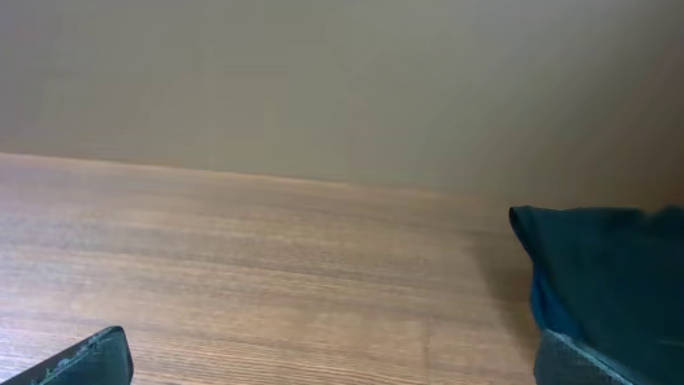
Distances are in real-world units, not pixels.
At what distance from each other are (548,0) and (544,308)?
36.4 centimetres

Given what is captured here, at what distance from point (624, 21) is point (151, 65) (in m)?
0.606

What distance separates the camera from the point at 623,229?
16.23 inches

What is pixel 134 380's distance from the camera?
300 millimetres

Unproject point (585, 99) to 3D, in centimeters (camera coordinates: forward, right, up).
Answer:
(55.4, 32.3, 12.3)

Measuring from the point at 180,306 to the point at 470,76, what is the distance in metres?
0.438

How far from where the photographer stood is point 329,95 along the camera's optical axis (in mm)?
575

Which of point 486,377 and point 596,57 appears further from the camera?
point 596,57

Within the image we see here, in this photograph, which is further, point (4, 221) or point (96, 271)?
point (4, 221)

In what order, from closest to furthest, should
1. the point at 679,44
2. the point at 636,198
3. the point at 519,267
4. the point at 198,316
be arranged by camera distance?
the point at 198,316 < the point at 519,267 < the point at 679,44 < the point at 636,198

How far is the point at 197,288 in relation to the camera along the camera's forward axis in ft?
1.298

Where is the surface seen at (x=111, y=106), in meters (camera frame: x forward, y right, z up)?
(0.601, -0.330, 0.124)

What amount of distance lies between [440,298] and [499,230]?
17.5 cm

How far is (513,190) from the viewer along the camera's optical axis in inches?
24.46

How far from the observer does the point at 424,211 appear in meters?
0.568

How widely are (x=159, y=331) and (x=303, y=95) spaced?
0.352 meters

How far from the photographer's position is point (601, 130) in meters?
0.571

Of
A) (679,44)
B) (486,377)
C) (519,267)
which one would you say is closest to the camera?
(486,377)

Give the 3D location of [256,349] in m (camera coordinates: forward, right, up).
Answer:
(0.334, -0.068, -0.124)

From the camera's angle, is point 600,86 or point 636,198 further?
point 636,198

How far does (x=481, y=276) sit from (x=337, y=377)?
0.667 feet

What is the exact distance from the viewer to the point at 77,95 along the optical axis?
0.597 metres

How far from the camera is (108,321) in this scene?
34.9 cm
